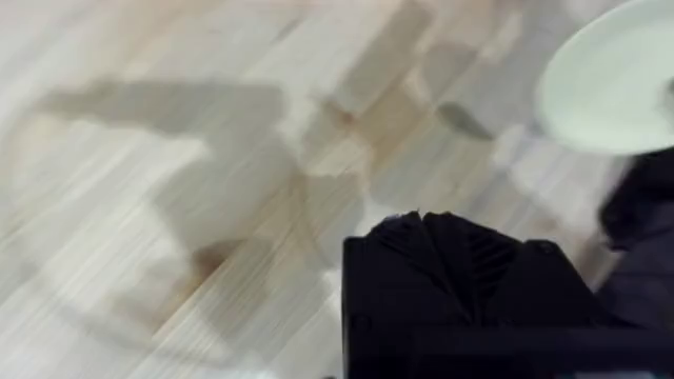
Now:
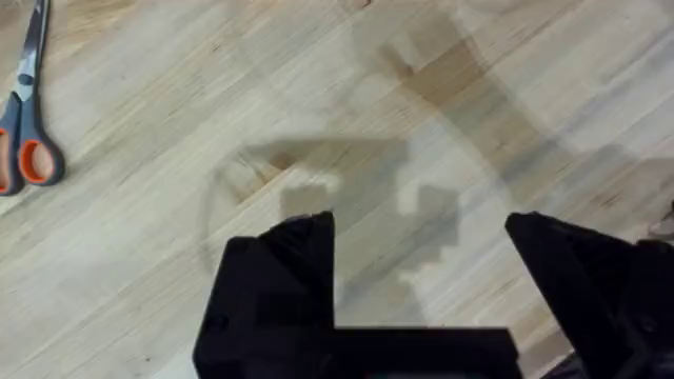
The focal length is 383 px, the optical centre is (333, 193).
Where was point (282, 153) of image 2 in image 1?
[207, 250]
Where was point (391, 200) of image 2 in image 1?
hidden
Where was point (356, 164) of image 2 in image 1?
[303, 244]
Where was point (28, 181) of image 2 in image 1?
out of view
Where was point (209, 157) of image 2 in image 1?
[94, 282]
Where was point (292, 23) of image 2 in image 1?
[186, 70]
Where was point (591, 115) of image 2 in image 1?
[530, 141]
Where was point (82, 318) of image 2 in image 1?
out of view
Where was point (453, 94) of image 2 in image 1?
[401, 139]
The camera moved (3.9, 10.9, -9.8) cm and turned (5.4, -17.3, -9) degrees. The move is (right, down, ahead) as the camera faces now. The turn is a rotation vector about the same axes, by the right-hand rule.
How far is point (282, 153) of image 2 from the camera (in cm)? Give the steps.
Match in image 1: (207, 250)
Lens distortion: small
With the camera's turn undone = (207, 250) rotated by (-5.4, 17.3, 9) degrees = (316, 273)
Shift in y = 273 - 153 = 120 px
Pixels from centre = 273 - 193 = 80 px
Depth = (focal length * move down - pixels from centre * move ahead) / shift = (383 * 10.9 - 80 * (-9.8)) / 120 = (4174.7 - (-784)) / 120 = 4958.7 / 120 = 41.3 cm
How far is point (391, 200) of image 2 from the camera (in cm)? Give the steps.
Match in image 1: hidden, so can't triangulate
Depth ~ 41.8 cm
